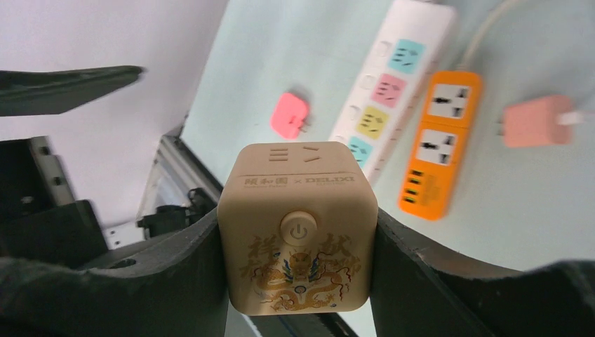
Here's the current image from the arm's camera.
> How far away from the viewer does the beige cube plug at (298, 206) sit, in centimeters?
10.1
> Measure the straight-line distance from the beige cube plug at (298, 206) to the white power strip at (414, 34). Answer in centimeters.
31.6
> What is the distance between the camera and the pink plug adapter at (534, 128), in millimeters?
263
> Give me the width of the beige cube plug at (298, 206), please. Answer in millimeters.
53
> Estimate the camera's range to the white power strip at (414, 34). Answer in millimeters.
338
